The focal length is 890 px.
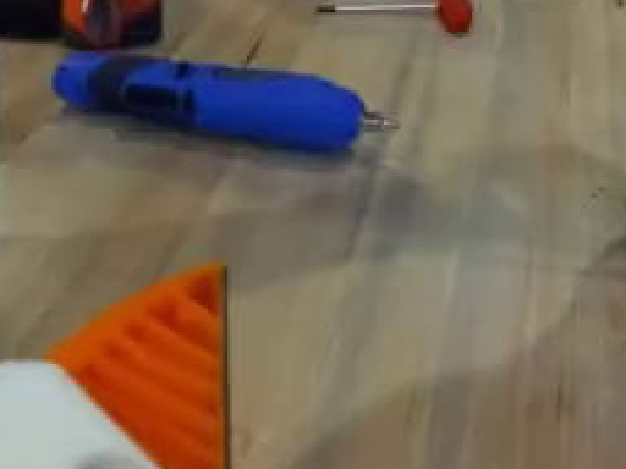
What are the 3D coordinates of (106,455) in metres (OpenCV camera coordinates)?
(-0.031, 0.034, 0.132)

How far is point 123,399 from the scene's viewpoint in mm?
151

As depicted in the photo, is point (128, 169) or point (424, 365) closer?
point (424, 365)

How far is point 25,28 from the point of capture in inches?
10.47

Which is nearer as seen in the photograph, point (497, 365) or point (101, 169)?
point (497, 365)

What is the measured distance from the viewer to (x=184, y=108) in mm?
556

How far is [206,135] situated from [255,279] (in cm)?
15.5

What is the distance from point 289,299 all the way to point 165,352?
0.286 meters

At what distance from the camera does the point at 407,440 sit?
377 millimetres

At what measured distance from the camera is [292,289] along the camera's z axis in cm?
45.5

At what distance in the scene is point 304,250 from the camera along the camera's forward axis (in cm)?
48.3

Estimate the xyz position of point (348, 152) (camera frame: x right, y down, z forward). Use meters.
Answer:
(0.021, -0.052, 0.571)

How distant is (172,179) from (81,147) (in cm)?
7.1

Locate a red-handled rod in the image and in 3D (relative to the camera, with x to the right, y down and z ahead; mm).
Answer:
(456,8), at (112, -180, 733)

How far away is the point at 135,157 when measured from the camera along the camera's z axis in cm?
55.3

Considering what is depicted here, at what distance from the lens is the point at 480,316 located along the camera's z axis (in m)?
0.446

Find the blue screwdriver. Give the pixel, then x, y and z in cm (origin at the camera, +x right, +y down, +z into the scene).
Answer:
[216,98], at (-6.0, -8.4, 54.9)

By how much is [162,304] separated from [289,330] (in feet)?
0.856

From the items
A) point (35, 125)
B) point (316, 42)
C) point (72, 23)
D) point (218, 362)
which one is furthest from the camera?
point (316, 42)
